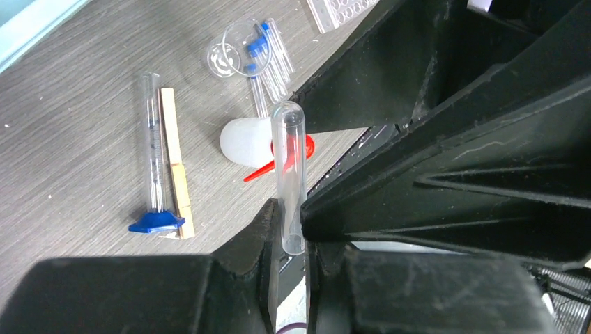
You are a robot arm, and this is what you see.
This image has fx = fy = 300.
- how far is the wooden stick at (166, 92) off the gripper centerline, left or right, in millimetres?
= left by 139
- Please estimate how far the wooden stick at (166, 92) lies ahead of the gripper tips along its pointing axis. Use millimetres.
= 196
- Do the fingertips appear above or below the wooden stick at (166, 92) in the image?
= below
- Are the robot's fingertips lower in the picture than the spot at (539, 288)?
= no
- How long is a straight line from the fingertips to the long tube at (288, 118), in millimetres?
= 55
